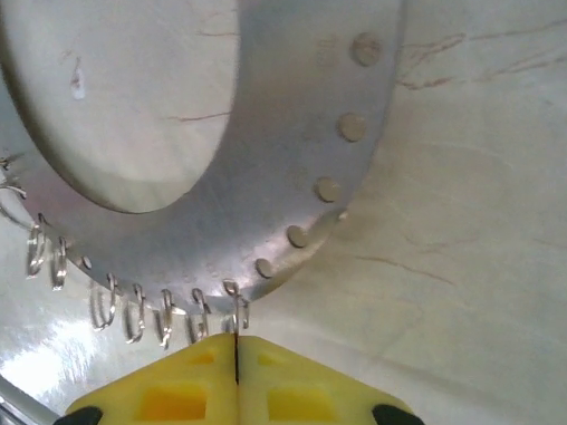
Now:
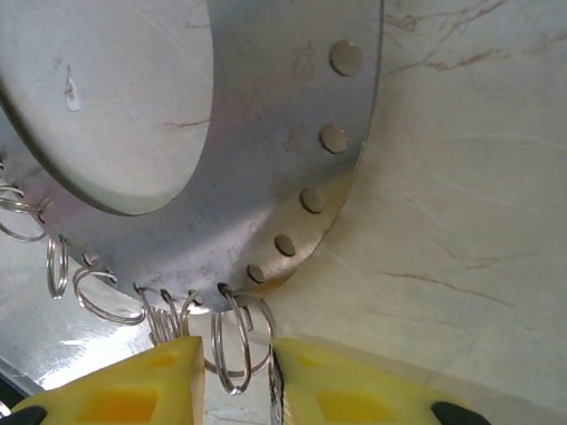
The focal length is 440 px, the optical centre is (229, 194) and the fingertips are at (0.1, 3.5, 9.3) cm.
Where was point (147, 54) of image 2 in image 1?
[159, 53]
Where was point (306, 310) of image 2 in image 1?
[283, 291]
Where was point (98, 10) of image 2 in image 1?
[115, 10]
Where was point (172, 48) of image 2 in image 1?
[183, 51]
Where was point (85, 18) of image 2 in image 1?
[101, 16]
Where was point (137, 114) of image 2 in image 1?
[142, 106]
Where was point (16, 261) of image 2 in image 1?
out of view
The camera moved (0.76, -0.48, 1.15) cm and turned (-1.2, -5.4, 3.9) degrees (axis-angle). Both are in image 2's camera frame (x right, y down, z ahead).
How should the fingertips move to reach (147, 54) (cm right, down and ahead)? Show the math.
Same point in image 1: (159, 53)
Lens distortion: small
Corrected for the turn = (159, 53) rotated by (1.2, 5.4, -3.9) degrees = (191, 48)
Disparity in x = 191 - 147 = 44 px
Pixels from centre = 191 - 229 = -38 px
Depth = (focal length · move right - pixels from centre · move ahead) / disparity = (440 · 0.76 - (-38) · 1.15) / 44 = (334.4 - (-43.7)) / 44 = 378.1 / 44 = 8.6 cm
Right of the camera = (x - centre x) · depth / focal length = (147 - 229) · 8.6 / 440 = -1.6 cm
Down from the camera = (y - centre y) · depth / focal length = (54 - 194) · 8.6 / 440 = -2.7 cm
From the fingertips = (right, down, depth) - fingertips = (-1.6, -2.7, 8.6) - (0.1, 3.5, 9.3) = (-1.7, -6.2, -0.7) cm
Between the fingers? no
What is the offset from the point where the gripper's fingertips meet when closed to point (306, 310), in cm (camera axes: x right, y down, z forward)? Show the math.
Same point in image 1: (283, 291)
Lens distortion: small
Corrected for the turn = (283, 291) rotated by (1.2, 5.4, -3.9) degrees = (332, 278)
Disparity in y = 278 - 310 = -32 px
Pixels from centre = 278 - 194 = 84 px
Depth = (focal length · move down - pixels from centre · move ahead) / disparity = (440 · (-0.48) - 84 · 1.15) / (-32) = (-211.2 - 96.6) / (-32) = -307.8 / (-32) = 9.6 cm
Right of the camera = (x - centre x) · depth / focal length = (306 - 229) · 9.6 / 440 = 1.7 cm
Down from the camera = (y - centre y) · depth / focal length = (310 - 194) · 9.6 / 440 = 2.5 cm
From the fingertips = (right, down, depth) - fingertips = (1.7, 2.5, 9.6) - (0.1, 3.5, 9.3) = (1.6, -1.0, 0.3) cm
Between the fingers? maybe
